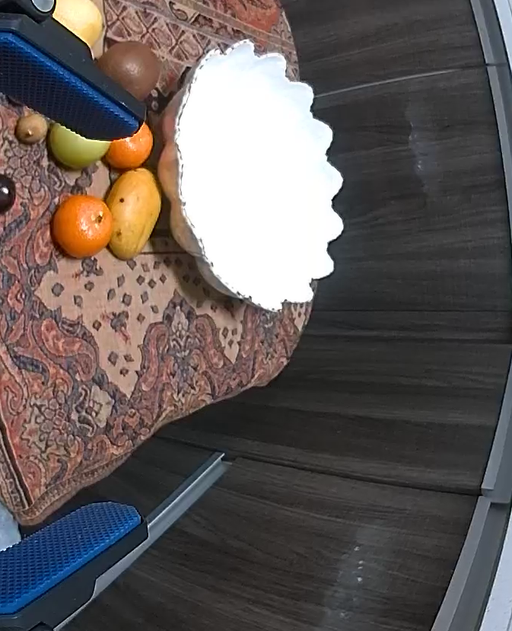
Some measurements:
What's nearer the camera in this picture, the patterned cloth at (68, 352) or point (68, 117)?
point (68, 117)
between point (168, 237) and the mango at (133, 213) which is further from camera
point (168, 237)
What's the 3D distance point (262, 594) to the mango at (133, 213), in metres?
0.348
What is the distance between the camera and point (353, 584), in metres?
0.355
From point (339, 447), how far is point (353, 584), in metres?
0.209
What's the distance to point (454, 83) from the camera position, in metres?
0.604
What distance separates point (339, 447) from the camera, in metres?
0.549
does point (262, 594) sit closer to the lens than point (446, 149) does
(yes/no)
yes
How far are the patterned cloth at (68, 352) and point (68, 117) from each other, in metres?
0.280
